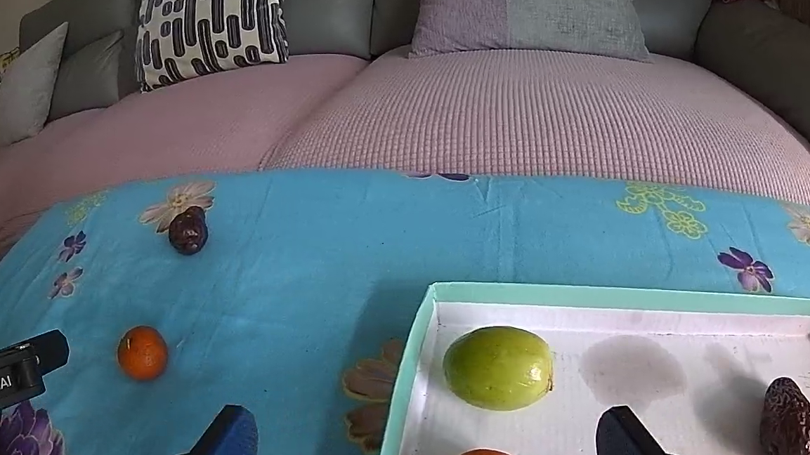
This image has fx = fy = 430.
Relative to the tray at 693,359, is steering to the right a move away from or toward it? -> toward
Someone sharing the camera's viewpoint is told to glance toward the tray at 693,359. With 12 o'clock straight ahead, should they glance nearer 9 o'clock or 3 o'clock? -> 3 o'clock
